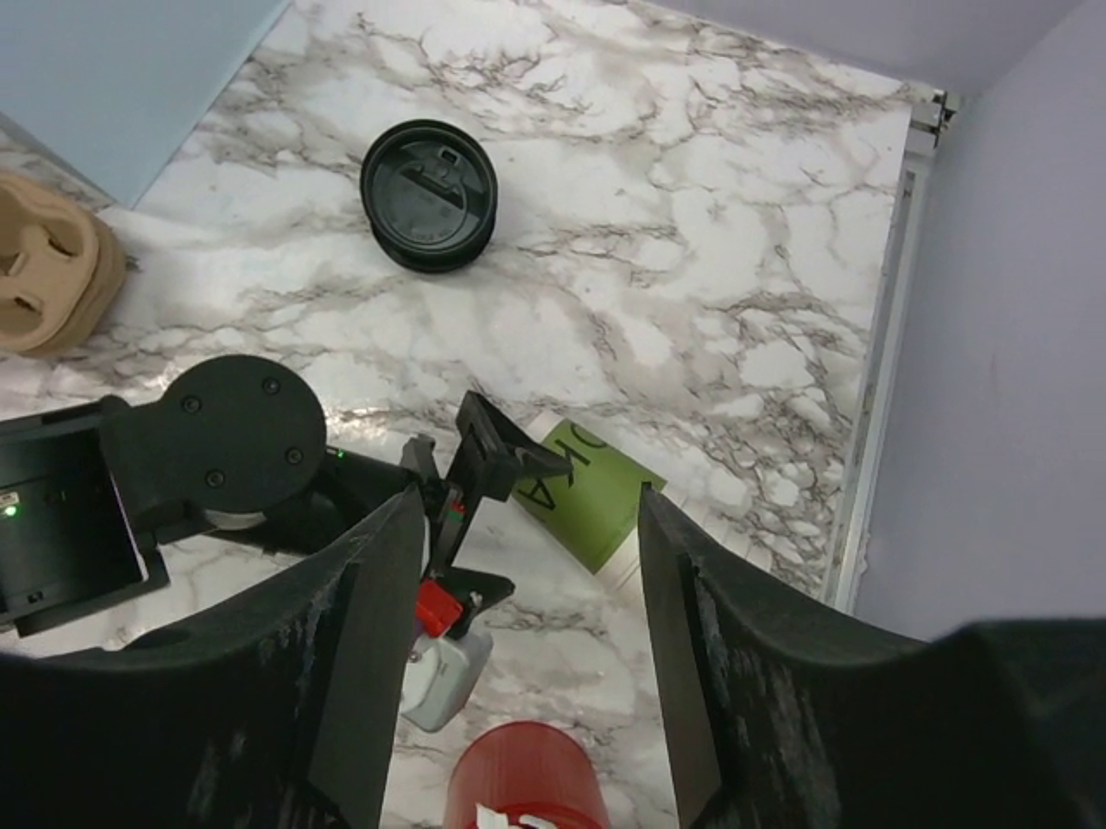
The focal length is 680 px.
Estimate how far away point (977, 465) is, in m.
0.457
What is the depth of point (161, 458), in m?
0.230
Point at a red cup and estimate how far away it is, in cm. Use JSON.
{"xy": [524, 769], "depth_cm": 40.0}
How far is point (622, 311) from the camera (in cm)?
52.7
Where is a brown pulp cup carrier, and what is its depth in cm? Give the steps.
Position in the image: (63, 263)
Endpoints: (63, 197), (63, 351)
Apparent size = 351 - 197 = 154 px
Real size ≈ 9.8 cm
Depth = focal length * real size / apparent size = 680 * 9.8 / 154 = 43.3 cm
